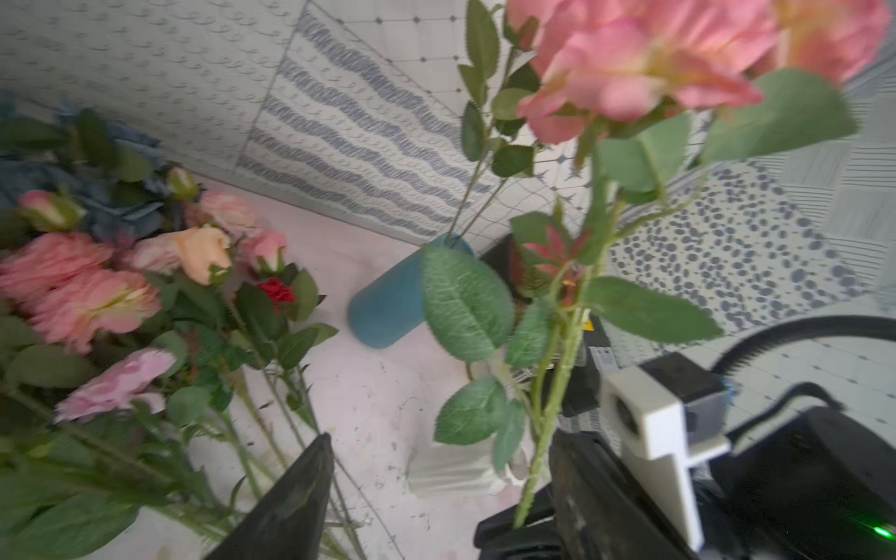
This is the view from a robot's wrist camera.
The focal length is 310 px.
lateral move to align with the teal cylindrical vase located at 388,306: 0.074m to the left
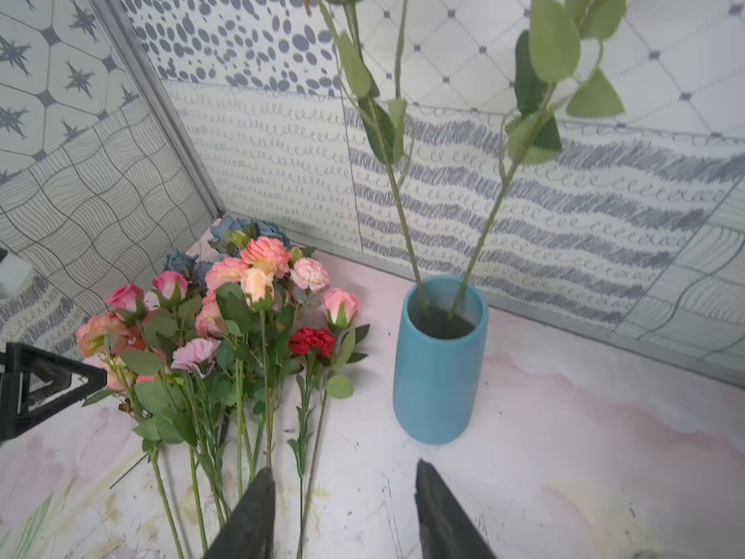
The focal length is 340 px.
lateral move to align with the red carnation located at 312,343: 0.043m to the left
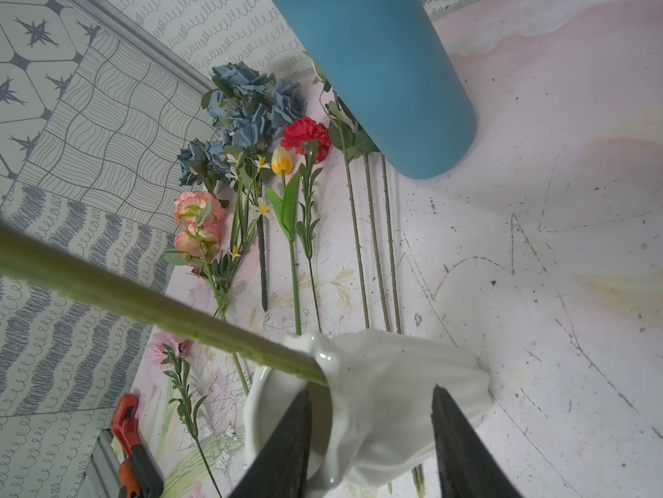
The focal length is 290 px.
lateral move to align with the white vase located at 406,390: 0.016m to the right
